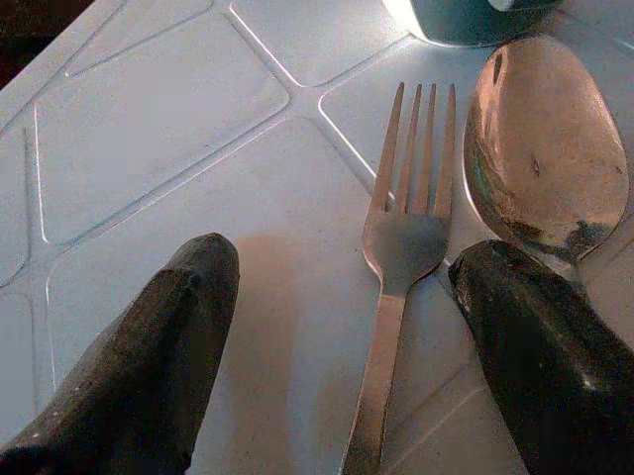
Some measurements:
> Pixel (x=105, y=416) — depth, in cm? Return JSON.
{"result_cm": 5.4}
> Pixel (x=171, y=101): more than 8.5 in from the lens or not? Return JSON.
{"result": false}
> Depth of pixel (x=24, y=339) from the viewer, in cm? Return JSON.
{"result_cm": 11.3}
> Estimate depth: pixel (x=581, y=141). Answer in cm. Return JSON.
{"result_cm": 10.7}
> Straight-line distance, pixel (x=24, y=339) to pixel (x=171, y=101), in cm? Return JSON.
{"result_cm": 9.6}
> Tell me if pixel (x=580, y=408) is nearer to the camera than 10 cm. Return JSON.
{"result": true}
